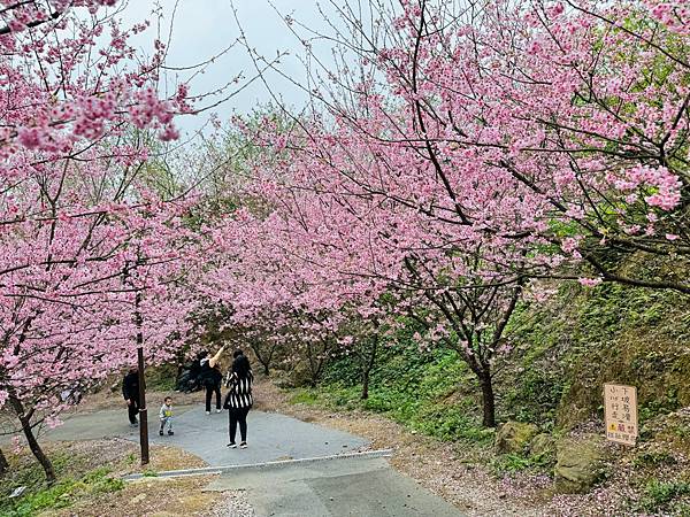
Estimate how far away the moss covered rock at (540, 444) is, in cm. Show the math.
Edges: (529, 445), (554, 445)
Physical size ≈ 28.0 cm
Size in the image = 554 − 529 = 25 px
Focal length ≈ 550 px
Depth = focal length × physical size / size in the image = 550 × 28.0 / 25 = 616.0 cm
